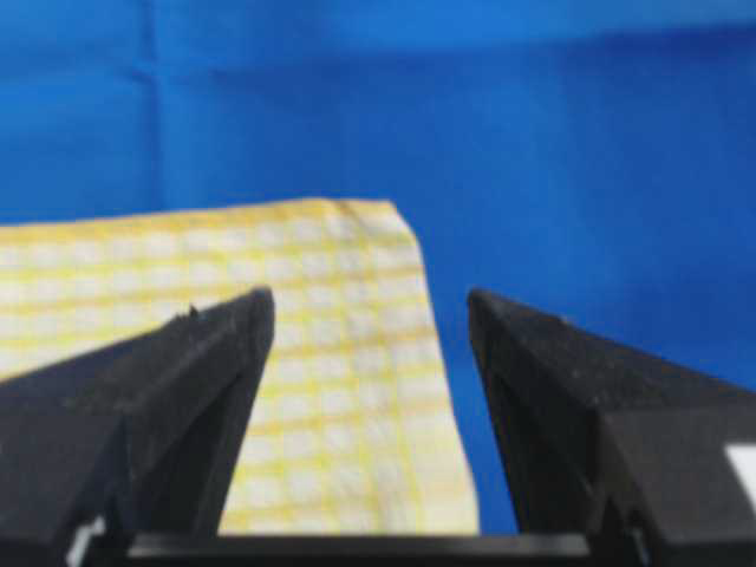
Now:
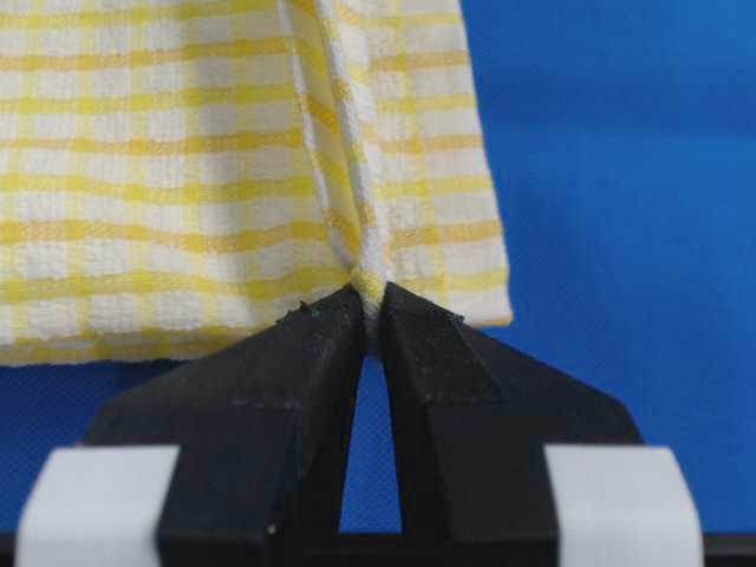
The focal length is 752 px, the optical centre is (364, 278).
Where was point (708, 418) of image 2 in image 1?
out of view
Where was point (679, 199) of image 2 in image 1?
hidden
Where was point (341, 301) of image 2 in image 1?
on the gripper
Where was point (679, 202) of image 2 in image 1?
hidden
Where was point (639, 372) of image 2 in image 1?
out of view
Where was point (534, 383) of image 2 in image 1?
on the gripper
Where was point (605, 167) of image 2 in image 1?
hidden
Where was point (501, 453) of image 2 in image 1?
on the gripper
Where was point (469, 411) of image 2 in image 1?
on the gripper
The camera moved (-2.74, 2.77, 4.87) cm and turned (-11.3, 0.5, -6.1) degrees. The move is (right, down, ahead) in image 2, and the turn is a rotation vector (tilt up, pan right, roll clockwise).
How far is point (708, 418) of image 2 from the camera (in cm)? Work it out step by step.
Same point in image 1: out of view, so can't triangulate
Depth ≈ 19.4 cm
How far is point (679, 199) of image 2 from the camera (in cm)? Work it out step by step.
Same point in image 1: hidden, so can't triangulate
Depth ≈ 21.1 cm
